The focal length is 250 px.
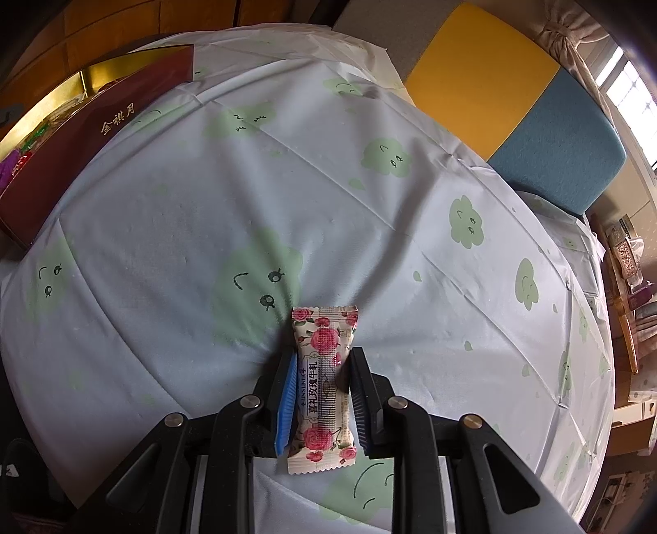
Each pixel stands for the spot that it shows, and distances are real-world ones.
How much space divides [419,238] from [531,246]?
188 mm

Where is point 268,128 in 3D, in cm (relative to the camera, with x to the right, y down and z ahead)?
(-4.4, -12.8, 17.1)

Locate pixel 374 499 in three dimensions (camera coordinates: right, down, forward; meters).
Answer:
(0.027, 0.113, 0.096)

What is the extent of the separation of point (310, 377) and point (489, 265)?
0.586 ft

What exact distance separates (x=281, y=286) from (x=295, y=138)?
0.13 m

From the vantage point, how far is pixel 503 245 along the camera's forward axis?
20.2 cm

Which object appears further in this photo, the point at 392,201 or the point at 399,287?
the point at 392,201

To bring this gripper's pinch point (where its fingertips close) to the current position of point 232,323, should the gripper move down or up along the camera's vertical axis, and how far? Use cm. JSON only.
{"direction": "up", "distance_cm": 1.9}

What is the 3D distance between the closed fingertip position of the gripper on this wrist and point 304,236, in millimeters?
69

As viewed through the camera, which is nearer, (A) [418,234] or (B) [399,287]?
(B) [399,287]

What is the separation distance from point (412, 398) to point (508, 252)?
184 mm

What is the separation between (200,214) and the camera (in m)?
0.13

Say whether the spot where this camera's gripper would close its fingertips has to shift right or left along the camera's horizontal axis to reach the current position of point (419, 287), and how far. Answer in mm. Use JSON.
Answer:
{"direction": "right", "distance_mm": 60}

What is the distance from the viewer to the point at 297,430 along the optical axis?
97mm

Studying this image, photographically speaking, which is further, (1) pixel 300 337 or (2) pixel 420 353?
(2) pixel 420 353

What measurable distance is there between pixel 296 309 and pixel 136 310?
8.4cm

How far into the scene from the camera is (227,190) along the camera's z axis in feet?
0.46

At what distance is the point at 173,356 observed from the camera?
101 millimetres

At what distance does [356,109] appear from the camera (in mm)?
216

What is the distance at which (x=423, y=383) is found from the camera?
0.426 feet

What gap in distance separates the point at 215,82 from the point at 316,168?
17.6 cm

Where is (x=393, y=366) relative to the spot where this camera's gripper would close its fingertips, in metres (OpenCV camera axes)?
(0.037, 0.007, 0.000)

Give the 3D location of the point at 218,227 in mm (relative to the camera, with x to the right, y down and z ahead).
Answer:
(-59, -34, 131)

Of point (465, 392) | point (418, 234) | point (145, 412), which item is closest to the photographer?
point (145, 412)

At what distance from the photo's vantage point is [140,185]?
125 millimetres

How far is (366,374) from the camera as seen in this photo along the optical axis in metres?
0.09

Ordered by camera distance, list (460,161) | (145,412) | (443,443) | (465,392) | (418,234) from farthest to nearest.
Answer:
1. (460,161)
2. (418,234)
3. (465,392)
4. (145,412)
5. (443,443)
